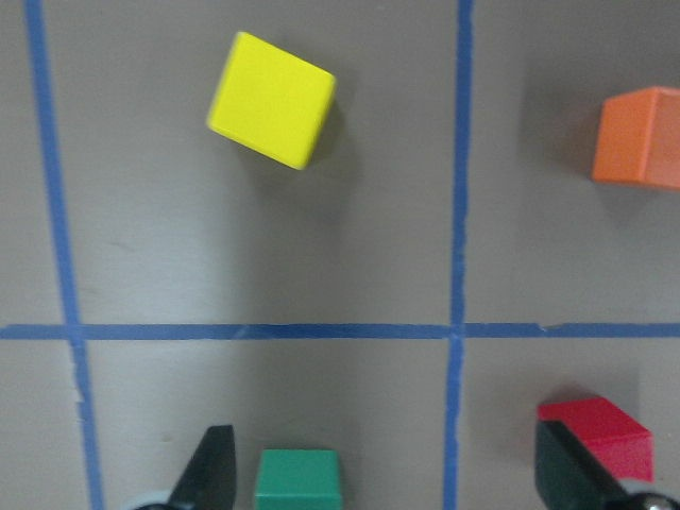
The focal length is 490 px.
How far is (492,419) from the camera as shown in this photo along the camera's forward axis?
0.364m

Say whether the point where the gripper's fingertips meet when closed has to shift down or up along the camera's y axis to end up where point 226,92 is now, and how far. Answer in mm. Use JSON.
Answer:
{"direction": "up", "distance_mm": 145}

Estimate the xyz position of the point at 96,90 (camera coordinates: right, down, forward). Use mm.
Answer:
(-160, -105, 316)

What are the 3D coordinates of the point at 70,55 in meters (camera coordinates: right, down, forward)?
(-0.174, -0.126, 0.311)

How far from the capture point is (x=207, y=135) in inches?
12.72

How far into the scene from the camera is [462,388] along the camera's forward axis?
1.179ft

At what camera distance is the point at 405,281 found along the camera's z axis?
1.129 feet

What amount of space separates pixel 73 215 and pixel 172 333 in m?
0.103

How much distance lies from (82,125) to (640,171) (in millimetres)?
353

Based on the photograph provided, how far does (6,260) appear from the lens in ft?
1.094

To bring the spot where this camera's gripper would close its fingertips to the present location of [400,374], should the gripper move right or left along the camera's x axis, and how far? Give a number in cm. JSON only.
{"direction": "right", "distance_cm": 2.8}

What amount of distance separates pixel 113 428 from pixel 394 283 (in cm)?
23.1

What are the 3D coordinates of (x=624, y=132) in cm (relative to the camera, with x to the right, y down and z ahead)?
(17.8, -7.7, 31.2)

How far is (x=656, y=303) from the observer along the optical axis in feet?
1.160

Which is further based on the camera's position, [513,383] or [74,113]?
[513,383]

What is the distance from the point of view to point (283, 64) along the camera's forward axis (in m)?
0.261

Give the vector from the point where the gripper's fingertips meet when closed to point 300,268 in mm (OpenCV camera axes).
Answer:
(-43, -49, 180)

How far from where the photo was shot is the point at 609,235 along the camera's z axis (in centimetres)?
34.4

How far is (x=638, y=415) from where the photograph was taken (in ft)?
1.211

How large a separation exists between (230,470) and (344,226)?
213 mm

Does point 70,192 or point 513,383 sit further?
point 513,383

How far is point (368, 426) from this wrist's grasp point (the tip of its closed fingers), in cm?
21.3

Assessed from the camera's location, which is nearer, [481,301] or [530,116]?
[530,116]

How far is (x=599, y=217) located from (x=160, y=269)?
1.003ft

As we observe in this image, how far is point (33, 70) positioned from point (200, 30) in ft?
0.361
